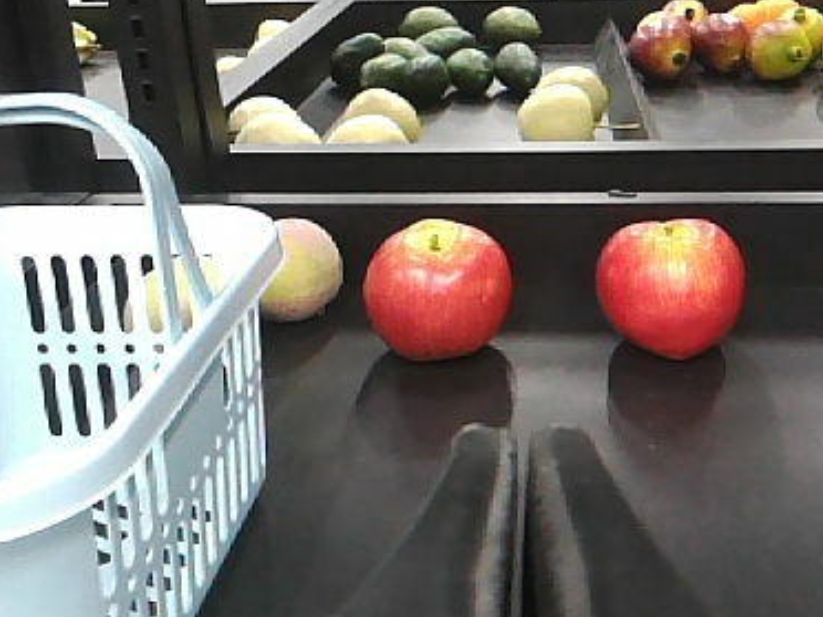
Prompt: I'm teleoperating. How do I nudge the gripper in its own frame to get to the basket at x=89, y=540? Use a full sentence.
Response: The fingertips will meet the basket at x=89, y=540 after a gripper-frame move of 0.146 m left, 0.164 m down and 0.219 m forward.

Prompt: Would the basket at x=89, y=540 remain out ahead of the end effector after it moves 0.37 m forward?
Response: No.

